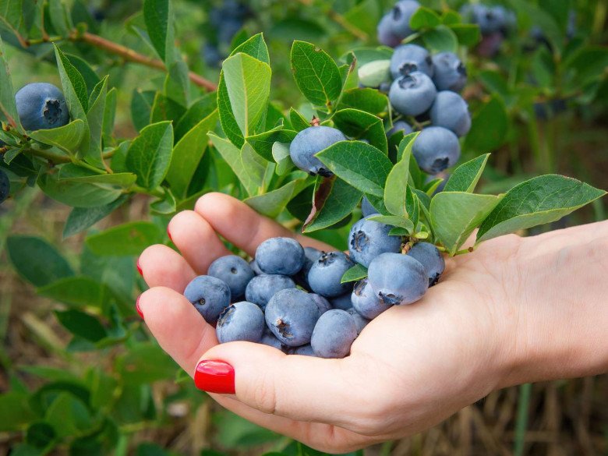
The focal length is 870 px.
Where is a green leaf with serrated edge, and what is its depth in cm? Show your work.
Location: (536, 204)
Endpoints: (480, 226), (602, 190)
Size in the image = sqrt((602 - 480)^2 + (226 - 190)^2) = 127 px
Actual size ≈ 4.0 cm
Distance from the camera = focal length * actual size / size in the image = 870 * 4.0 / 127 = 27.4 cm
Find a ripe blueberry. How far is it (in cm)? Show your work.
Location: (292, 316)
Endpoints: (286, 289), (298, 346)
Size in the image = sqrt((298 - 286)^2 + (346 - 289)^2) = 58 px
Actual size ≈ 1.9 cm
Distance from the camera = focal length * actual size / size in the image = 870 * 1.9 / 58 = 28.5 cm
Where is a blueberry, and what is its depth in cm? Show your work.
Location: (397, 278)
Endpoints: (369, 268), (426, 288)
Size in the image = sqrt((426 - 369)^2 + (288 - 268)^2) = 60 px
Actual size ≈ 1.9 cm
Distance from the camera = focal length * actual size / size in the image = 870 * 1.9 / 60 = 27.6 cm
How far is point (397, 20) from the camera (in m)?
0.370
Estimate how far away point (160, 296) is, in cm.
28.2
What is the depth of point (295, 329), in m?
0.282
